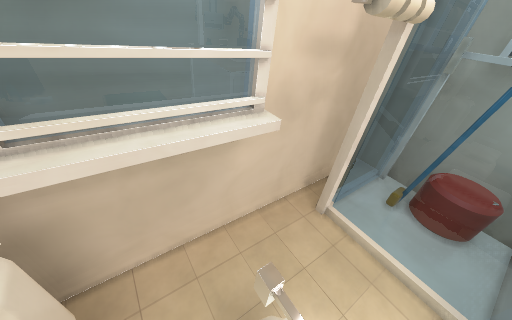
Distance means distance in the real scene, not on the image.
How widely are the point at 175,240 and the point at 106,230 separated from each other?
0.419 m

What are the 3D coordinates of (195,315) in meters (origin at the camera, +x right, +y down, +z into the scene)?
(-0.313, 0.803, 1.043)

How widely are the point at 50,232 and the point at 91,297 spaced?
49.1 cm

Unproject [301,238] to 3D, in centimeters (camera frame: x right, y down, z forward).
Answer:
(33.4, 57.6, 148.0)

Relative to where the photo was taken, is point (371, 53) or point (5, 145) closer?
point (5, 145)

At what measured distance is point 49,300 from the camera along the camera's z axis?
1.820ft

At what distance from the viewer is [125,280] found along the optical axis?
1.139 m

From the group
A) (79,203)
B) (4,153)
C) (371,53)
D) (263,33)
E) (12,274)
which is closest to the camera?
(12,274)

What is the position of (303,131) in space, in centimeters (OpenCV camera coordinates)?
(34.0, -20.4, 144.7)

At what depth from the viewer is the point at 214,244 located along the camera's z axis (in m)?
1.371

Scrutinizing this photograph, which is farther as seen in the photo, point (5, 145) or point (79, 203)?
point (79, 203)

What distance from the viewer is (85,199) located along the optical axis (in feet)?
2.713

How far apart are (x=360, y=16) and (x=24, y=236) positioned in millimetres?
1900

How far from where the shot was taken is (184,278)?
1.180 metres

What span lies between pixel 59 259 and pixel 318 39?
64.44 inches

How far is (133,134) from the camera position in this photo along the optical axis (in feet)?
2.103

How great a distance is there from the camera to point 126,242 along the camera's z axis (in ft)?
3.502

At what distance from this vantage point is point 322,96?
135.7 cm

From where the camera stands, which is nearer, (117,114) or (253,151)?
(117,114)

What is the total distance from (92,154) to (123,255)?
2.722ft

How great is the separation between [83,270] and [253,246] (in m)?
0.926

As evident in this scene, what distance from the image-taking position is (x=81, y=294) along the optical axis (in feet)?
3.492

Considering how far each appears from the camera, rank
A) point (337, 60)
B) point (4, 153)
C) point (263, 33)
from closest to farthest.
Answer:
point (4, 153) < point (263, 33) < point (337, 60)
